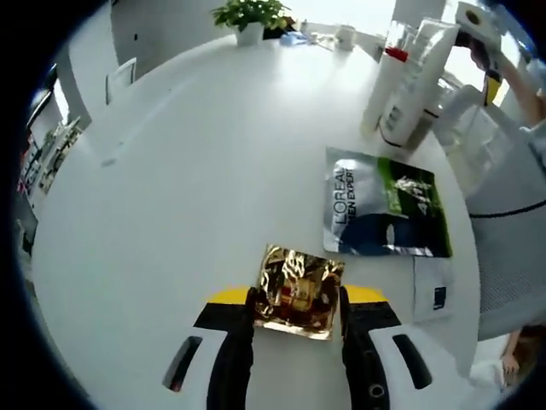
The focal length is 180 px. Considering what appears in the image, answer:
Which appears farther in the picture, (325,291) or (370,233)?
(370,233)

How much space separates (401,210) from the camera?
15.8cm

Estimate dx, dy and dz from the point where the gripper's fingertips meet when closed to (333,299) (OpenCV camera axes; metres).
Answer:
(0.033, 0.012, -0.010)

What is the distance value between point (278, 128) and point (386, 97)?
0.138 m

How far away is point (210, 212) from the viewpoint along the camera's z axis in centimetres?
15.3

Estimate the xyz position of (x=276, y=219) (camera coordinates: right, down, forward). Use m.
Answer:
(-0.012, 0.007, 0.153)

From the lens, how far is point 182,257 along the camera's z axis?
0.431ft

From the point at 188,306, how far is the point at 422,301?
0.205 meters

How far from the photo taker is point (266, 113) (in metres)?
0.229

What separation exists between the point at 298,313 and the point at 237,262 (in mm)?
60

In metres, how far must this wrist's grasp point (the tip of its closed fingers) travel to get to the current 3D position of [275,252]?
0.022

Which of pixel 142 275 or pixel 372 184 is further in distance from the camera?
pixel 372 184

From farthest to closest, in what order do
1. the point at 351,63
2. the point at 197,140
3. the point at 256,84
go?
the point at 351,63, the point at 256,84, the point at 197,140

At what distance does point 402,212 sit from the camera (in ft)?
0.518

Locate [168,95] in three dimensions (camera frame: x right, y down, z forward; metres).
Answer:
(-0.287, -0.270, 0.286)

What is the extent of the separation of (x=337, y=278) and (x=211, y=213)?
0.119 metres

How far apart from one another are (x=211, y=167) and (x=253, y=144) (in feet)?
0.181

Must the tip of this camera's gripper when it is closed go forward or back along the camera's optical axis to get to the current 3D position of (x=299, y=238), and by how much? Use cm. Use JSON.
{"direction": "forward", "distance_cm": 2.1}

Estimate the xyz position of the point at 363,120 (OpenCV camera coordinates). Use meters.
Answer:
(0.098, -0.122, 0.211)

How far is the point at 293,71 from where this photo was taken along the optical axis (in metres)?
0.330

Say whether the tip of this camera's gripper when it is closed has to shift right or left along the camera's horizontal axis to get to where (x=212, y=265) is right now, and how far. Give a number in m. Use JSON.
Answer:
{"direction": "left", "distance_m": 0.061}

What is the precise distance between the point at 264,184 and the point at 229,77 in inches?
13.02

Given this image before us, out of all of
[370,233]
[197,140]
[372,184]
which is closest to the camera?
[370,233]

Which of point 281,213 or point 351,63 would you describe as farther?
point 351,63

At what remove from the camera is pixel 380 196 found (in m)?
0.165

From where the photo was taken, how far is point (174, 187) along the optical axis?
0.164m

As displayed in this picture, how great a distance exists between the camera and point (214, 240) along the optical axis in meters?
0.141
